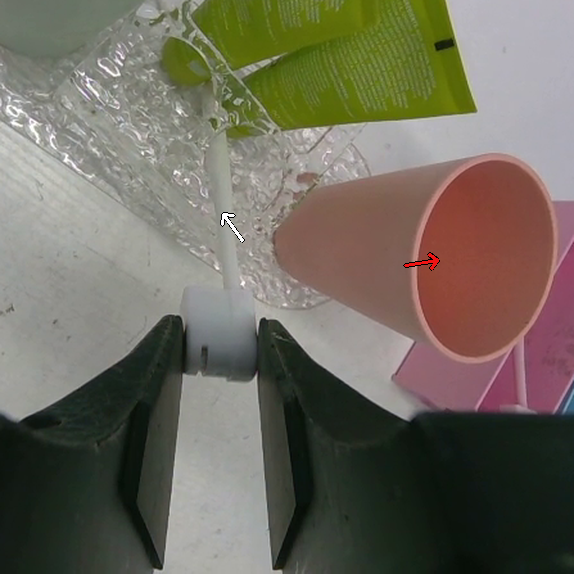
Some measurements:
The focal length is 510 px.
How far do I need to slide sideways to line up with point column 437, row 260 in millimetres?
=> 116 millimetres right
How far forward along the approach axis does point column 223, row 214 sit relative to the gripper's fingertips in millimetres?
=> 50 millimetres
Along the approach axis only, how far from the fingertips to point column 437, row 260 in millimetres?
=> 96 millimetres
